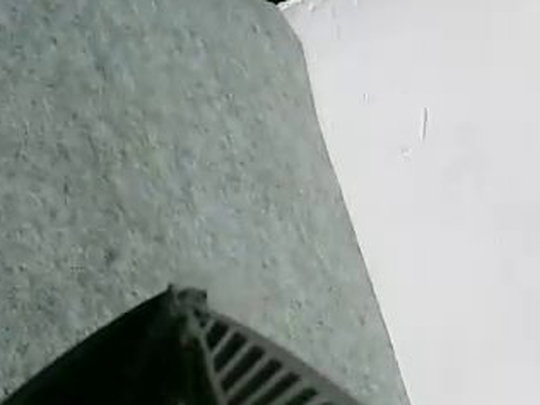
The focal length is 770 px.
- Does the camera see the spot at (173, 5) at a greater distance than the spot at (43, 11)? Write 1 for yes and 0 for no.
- 1
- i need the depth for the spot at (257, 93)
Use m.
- 0.507 m.
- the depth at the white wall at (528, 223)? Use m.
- 0.510 m.
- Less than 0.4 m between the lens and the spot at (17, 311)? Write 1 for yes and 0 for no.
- 1
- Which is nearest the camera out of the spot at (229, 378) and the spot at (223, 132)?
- The spot at (229, 378).
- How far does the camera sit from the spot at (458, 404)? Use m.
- 0.496 m.
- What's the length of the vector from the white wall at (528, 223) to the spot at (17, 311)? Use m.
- 0.365 m.
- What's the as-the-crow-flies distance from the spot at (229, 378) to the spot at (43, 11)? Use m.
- 0.264 m.
